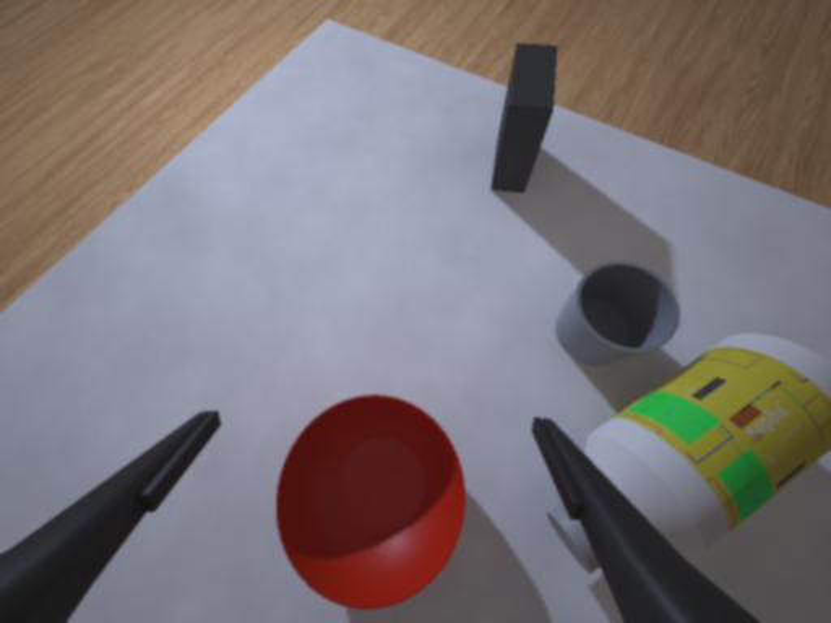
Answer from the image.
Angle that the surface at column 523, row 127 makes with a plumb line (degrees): 0
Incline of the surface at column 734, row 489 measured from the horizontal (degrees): 19
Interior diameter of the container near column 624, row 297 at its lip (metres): 0.053
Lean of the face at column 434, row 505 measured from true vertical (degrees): 47
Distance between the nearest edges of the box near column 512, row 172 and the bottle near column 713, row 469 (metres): 0.169
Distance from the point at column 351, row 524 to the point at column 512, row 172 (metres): 0.273
